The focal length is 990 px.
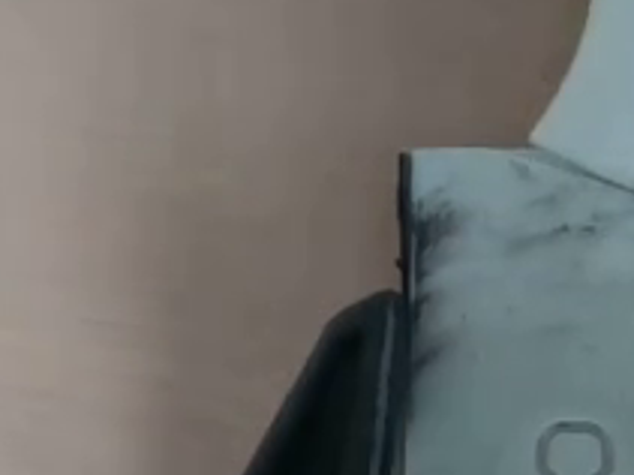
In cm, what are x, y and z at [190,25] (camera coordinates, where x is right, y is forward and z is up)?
(-1.9, 16.7, 3.3)

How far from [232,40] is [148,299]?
0.044 meters

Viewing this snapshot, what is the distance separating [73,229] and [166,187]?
0.015 meters

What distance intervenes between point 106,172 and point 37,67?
21mm

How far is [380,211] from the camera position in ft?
0.505

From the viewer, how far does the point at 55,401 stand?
6.04 inches

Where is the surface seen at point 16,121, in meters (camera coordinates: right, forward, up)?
(-0.045, 0.166, 0.017)

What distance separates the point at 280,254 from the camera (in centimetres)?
15.4

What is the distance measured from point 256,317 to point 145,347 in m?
0.017

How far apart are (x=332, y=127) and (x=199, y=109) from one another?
0.021 m

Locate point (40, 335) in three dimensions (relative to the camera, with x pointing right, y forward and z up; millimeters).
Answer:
(-41, 156, -15)

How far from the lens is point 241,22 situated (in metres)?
0.166

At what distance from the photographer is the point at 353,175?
15.6 centimetres

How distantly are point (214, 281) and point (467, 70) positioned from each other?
52mm

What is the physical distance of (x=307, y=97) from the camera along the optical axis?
16.1 centimetres

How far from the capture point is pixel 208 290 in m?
0.155

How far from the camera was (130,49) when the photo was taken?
16.7cm

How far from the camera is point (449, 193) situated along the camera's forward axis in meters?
0.125
